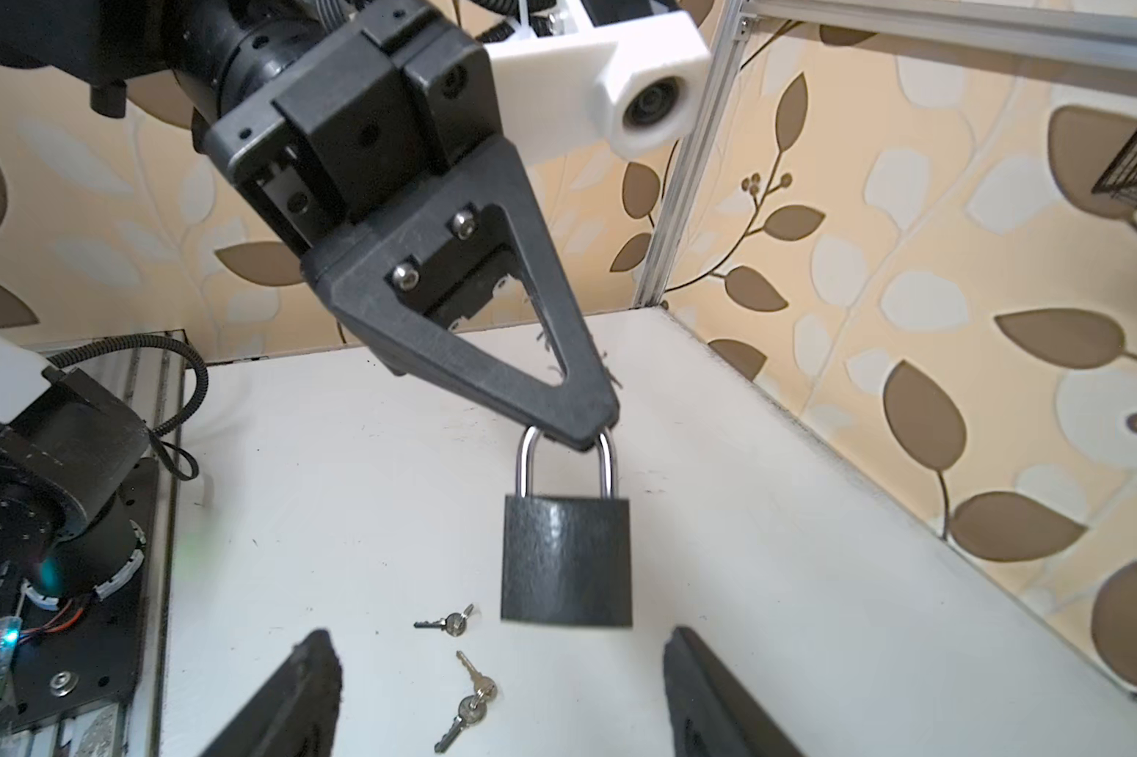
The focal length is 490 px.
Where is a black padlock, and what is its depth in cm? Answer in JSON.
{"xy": [564, 560], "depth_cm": 11.7}
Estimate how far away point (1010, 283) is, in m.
0.474
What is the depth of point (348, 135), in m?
0.119
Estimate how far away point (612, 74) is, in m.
0.152
